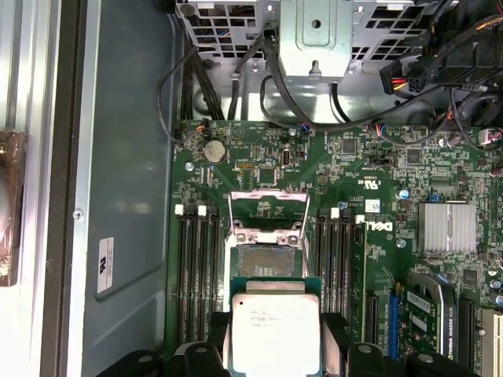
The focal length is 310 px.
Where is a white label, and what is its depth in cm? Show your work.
Pixel: (105, 261)
Edge pixels: (104, 289), (106, 239)
Size in pixels = sqrt((106 - 104)**2 + (289 - 239)**2) = 50 px
Real size ~ 2.9 cm
Distance = focal length * real size / size in pixels = 310 * 2.9 / 50 = 18.0 cm
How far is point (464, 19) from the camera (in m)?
0.21
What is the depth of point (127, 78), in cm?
19.5
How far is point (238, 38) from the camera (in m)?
0.26
